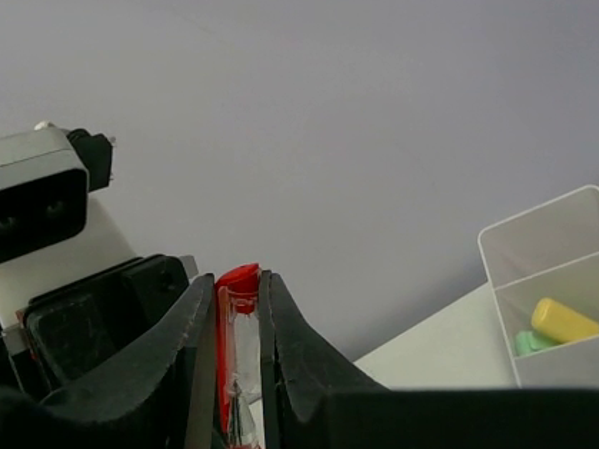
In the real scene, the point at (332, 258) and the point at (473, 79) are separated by 23.6 cm, point to point.
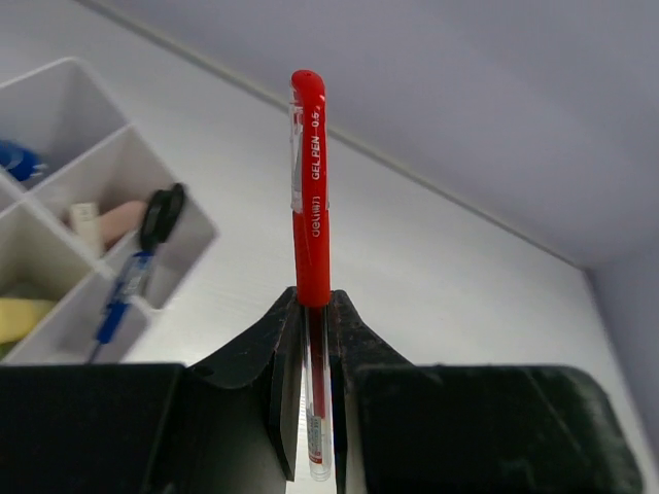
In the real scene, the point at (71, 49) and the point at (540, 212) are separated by 79.4 cm, point to point.
